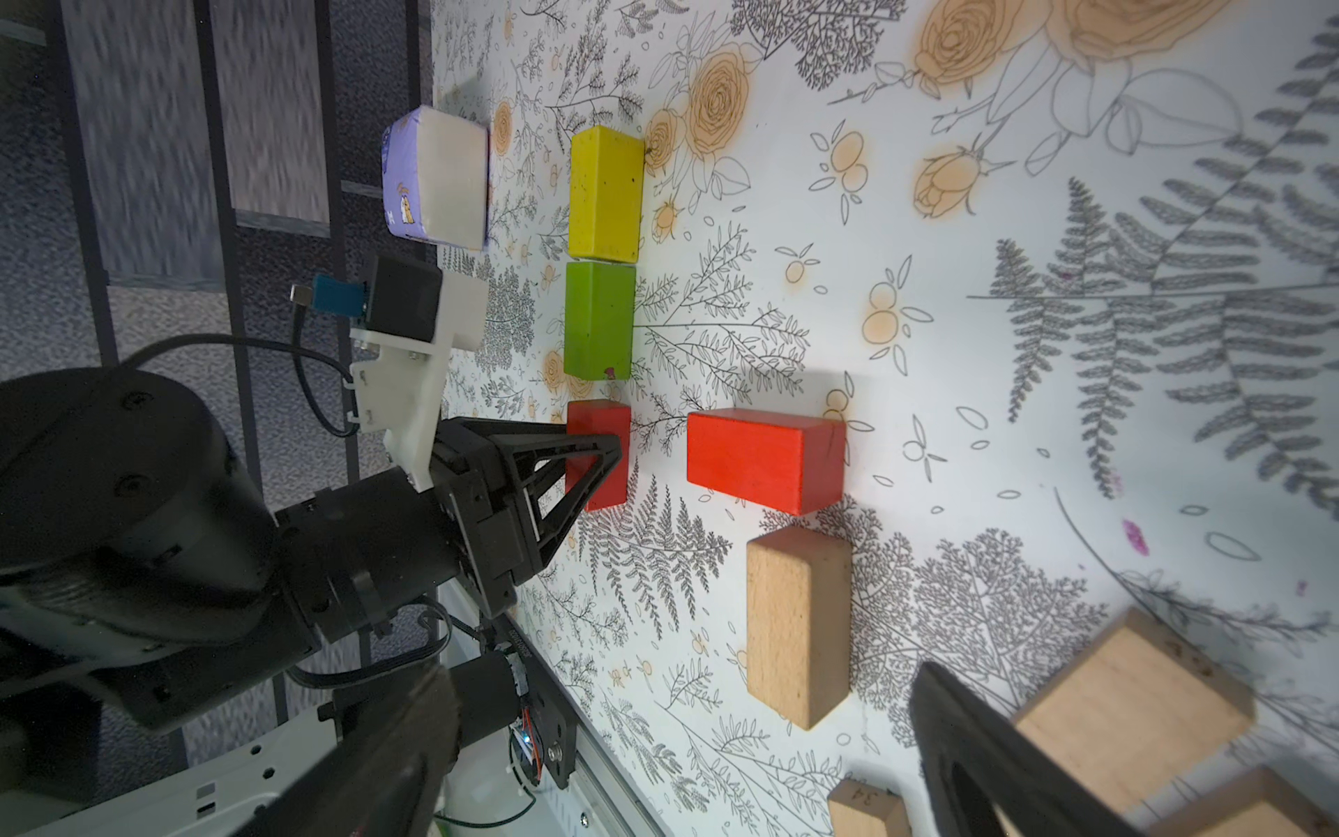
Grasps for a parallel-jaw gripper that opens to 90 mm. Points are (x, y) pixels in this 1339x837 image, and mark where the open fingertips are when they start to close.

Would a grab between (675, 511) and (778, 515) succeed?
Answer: No

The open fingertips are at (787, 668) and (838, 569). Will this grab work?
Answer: No

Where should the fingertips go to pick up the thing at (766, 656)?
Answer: [[739, 617], [904, 707]]

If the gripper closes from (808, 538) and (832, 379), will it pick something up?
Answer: No

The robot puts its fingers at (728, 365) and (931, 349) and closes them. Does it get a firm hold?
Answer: No

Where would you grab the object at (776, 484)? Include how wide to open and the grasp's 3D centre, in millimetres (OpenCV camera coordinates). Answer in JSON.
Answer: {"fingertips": [[727, 503], [843, 402]], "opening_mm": 74, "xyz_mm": [42, 15, 195]}

